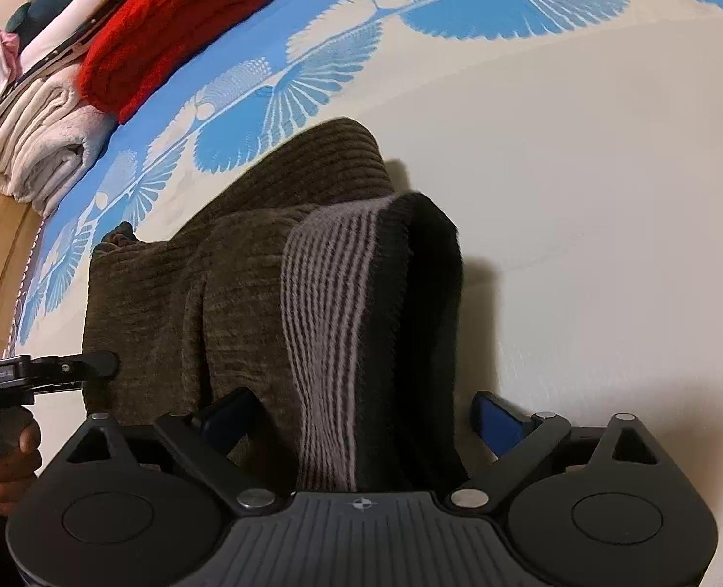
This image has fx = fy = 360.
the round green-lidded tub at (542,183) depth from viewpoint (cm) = no round green-lidded tub in view
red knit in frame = yes
